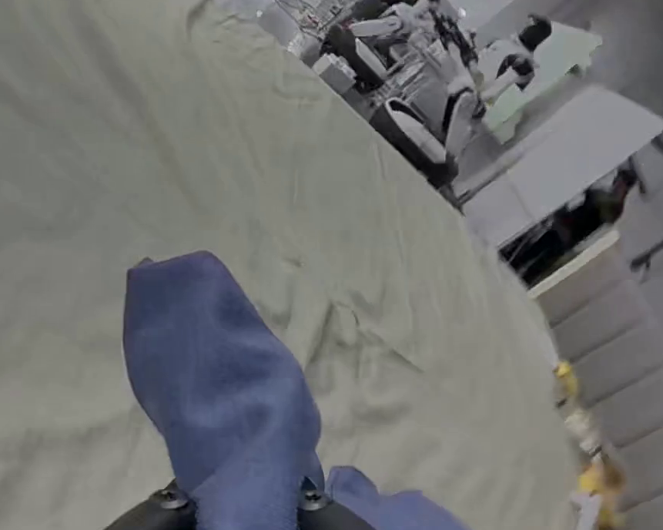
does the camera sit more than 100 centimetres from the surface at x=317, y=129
Nope.
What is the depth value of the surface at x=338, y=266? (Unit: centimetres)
Estimated at 52.0 centimetres.
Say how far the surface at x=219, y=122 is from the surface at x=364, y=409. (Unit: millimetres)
About 371 millimetres, straight-line.
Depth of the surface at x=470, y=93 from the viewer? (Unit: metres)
The camera is 2.845 metres from the surface at x=470, y=93.
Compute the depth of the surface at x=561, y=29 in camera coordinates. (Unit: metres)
About 3.830 metres from the camera.
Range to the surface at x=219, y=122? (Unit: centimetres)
51.1 centimetres from the camera.
